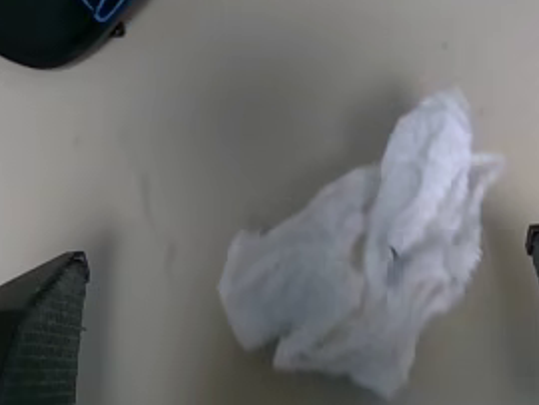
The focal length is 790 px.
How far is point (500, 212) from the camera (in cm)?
15.3
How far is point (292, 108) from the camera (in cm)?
16.6
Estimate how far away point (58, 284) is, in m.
0.12
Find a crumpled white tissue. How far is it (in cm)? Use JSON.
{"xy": [370, 260], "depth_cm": 14.5}
